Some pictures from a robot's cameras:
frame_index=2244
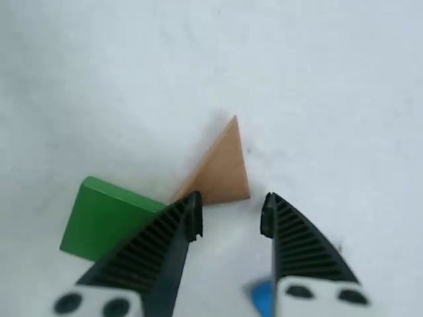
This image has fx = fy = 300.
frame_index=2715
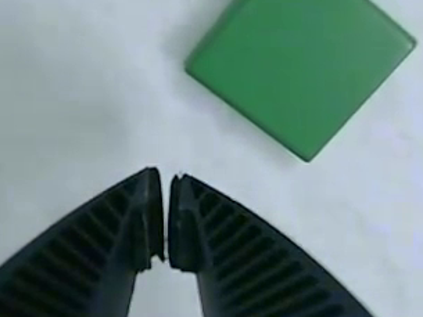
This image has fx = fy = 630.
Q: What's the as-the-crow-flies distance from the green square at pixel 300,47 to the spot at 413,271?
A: roughly 6.9 cm
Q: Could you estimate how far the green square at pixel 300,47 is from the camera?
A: roughly 13.5 cm
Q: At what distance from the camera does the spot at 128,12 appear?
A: roughly 14.0 cm
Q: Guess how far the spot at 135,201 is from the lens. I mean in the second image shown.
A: roughly 12.0 cm
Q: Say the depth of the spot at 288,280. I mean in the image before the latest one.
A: roughly 7.9 cm
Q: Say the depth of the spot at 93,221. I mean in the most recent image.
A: roughly 11.3 cm
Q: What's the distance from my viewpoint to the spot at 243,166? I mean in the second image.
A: roughly 15.4 cm
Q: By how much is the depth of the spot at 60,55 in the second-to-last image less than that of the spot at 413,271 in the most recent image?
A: 4.1 cm
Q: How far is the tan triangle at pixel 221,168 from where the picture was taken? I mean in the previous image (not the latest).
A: roughly 13.5 cm
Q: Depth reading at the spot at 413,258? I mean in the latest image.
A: roughly 16.5 cm
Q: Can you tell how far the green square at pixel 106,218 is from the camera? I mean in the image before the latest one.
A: roughly 13.3 cm
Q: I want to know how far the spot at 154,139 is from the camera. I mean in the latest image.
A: roughly 15.1 cm
